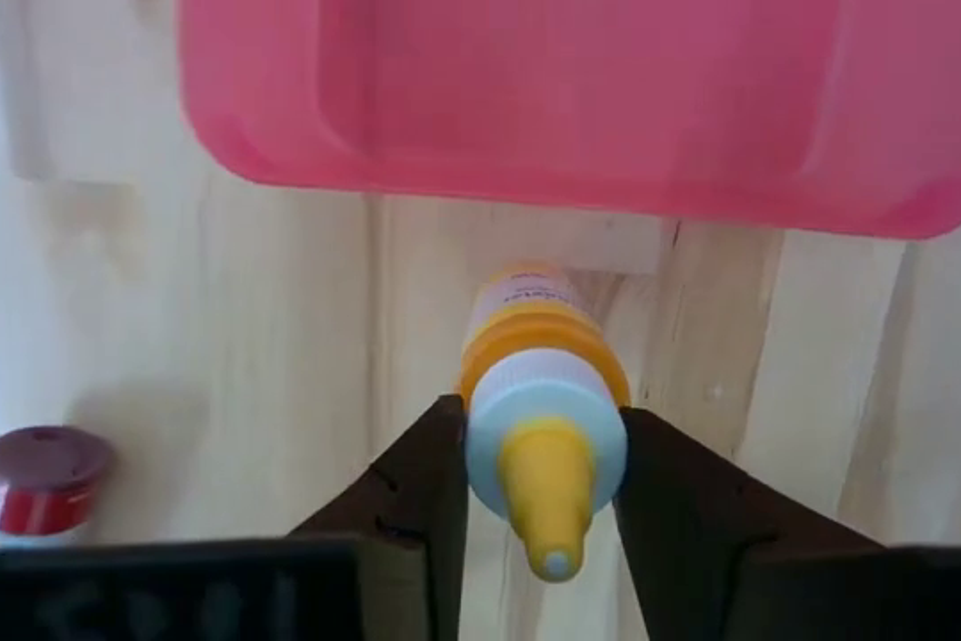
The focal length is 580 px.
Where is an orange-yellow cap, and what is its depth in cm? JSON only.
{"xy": [547, 470], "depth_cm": 8.2}
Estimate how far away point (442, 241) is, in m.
0.199
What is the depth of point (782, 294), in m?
0.206
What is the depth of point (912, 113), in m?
0.190
